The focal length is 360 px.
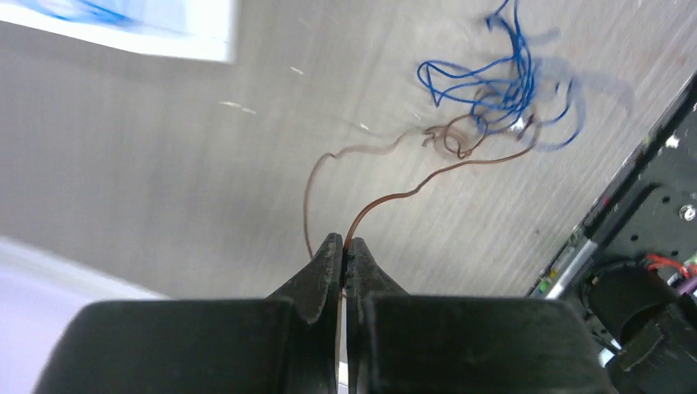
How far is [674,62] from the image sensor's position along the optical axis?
26.7cm

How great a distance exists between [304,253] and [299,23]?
0.21m

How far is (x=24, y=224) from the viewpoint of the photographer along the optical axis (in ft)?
1.28

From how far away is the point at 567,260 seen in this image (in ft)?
1.12

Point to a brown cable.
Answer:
[394, 197]

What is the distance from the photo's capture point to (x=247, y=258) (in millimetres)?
377

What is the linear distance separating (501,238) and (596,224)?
3.29 inches

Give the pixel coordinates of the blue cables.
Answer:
[493, 90]

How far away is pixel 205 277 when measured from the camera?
39.3cm

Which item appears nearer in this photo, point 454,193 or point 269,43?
point 269,43

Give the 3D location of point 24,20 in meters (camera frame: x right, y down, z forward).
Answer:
(-0.209, -0.115, 0.228)

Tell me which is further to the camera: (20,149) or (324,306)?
(20,149)

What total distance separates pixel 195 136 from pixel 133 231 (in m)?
0.14

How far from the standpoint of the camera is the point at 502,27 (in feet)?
0.88

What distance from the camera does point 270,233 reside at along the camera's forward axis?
36.2 cm

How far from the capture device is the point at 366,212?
0.34m

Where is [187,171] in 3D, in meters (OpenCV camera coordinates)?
(-0.156, -0.027, 0.344)

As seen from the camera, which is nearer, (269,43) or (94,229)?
(269,43)

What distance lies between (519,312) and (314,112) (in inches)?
11.50
